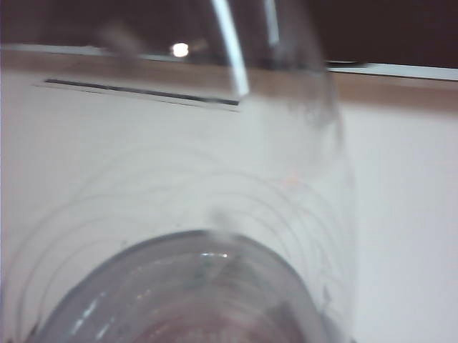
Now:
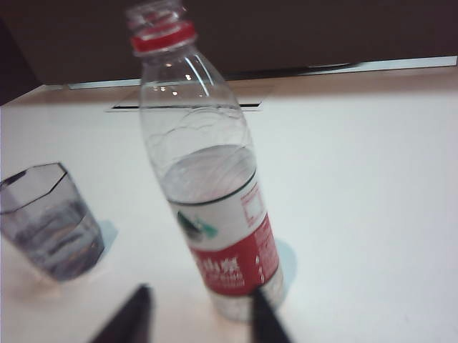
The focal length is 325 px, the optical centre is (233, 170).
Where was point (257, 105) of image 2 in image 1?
[237, 103]
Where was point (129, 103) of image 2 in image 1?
[68, 78]
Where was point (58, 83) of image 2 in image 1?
out of view
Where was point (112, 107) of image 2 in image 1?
[45, 80]
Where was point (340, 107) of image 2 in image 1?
[346, 121]
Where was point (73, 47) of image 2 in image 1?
out of view
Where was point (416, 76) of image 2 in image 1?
[437, 90]
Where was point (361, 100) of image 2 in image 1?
[373, 114]
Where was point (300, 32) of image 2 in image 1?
[299, 14]
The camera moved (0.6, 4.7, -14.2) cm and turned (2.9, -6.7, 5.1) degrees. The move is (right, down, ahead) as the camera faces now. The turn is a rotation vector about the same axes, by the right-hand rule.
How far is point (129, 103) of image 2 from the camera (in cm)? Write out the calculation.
Match in image 1: (68, 78)
Lens distortion: small
Corrected for the turn = (68, 78) rotated by (-2.9, 6.7, -5.1) degrees = (109, 112)
Disparity in x = 109 - 129 = -20 px
Pixels from centre = 109 - 233 = -124 px
Depth = (focal length * move right - pixels from centre * move ahead) / disparity = (325 * 0.6 - (-124) * (-14.2)) / (-20) = (195 - 1760.8) / (-20) = -1565.8 / (-20) = 78.3 cm
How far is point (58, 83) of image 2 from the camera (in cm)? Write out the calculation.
Match in image 1: out of view, so can't triangulate
Estimated depth ≈ 102.2 cm
